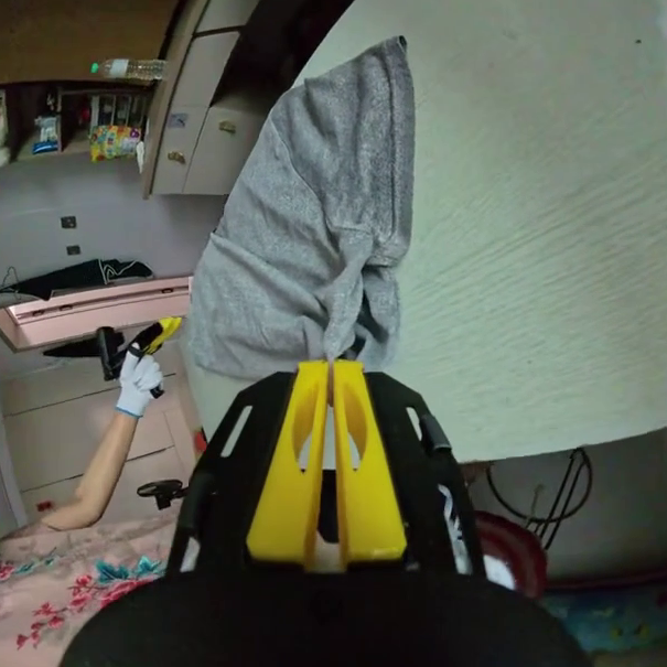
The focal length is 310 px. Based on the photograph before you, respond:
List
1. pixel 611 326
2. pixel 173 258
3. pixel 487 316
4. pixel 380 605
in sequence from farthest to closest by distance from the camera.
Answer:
pixel 173 258 > pixel 487 316 > pixel 611 326 > pixel 380 605

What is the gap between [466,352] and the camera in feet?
0.63

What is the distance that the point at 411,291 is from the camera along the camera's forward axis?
0.718 ft

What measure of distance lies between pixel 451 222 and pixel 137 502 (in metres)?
3.42

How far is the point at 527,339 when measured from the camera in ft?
0.53

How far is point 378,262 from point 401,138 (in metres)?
0.09

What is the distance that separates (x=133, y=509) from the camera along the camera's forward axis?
236.1cm

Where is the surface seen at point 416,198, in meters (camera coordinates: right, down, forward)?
(0.056, -0.093, 0.202)

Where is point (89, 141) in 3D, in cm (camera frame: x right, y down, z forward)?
(-89.7, -74.5, 84.3)

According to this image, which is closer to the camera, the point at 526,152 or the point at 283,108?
the point at 526,152

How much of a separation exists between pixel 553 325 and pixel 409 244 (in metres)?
0.11

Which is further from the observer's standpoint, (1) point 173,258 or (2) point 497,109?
(1) point 173,258

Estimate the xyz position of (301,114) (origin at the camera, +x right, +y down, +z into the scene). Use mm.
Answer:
(-29, -206, 255)

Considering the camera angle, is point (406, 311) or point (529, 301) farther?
point (406, 311)

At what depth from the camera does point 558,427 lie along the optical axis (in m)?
0.15

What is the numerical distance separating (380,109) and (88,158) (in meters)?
1.57

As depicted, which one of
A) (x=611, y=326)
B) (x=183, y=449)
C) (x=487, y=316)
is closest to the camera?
(x=611, y=326)

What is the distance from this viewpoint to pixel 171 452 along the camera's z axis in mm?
2785

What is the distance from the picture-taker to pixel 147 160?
858 millimetres

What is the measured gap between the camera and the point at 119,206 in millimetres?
1393

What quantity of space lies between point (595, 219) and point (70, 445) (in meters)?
3.58

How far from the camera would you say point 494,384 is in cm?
18.0

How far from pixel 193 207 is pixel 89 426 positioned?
7.742 ft
